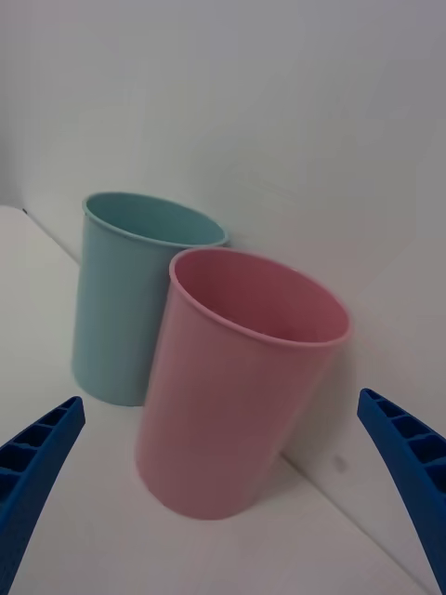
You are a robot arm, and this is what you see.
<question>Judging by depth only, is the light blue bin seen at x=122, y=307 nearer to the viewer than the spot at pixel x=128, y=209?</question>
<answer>yep</answer>
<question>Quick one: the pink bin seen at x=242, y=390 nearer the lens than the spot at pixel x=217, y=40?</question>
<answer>yep</answer>
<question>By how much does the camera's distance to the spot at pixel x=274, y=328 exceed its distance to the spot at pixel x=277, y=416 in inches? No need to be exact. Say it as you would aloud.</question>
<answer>four inches</answer>
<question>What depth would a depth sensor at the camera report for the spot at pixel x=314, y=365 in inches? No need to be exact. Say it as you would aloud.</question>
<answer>eleven inches</answer>
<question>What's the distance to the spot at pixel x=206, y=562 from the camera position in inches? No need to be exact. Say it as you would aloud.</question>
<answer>thirteen inches</answer>
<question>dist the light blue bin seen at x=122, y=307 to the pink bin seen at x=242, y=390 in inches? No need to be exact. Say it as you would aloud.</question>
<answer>seven inches</answer>
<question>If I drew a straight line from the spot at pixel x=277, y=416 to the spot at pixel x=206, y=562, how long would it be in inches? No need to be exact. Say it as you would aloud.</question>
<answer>six inches</answer>
